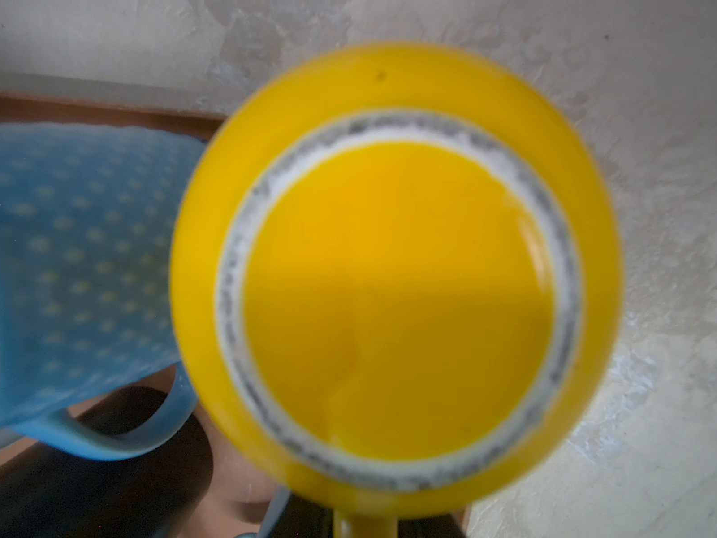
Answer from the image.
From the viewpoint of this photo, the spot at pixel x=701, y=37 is 115 millimetres away.
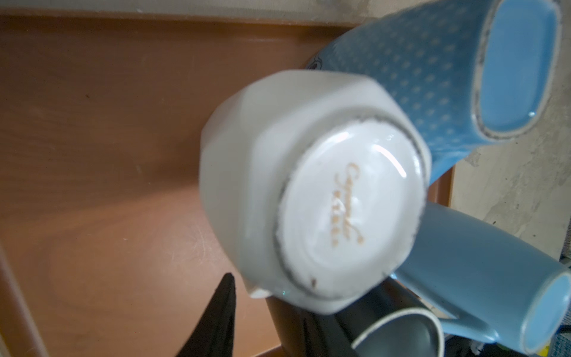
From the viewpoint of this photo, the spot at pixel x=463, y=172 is 245 millimetres away.
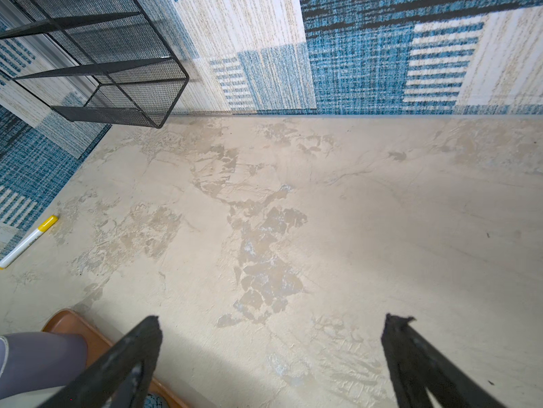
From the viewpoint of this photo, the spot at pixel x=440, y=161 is 292 millimetres away.
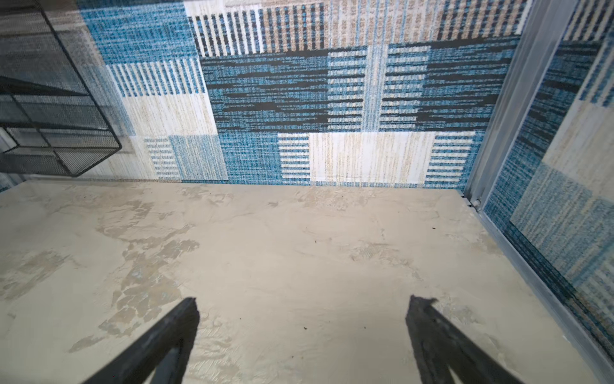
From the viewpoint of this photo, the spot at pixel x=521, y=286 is 272 millimetres away.
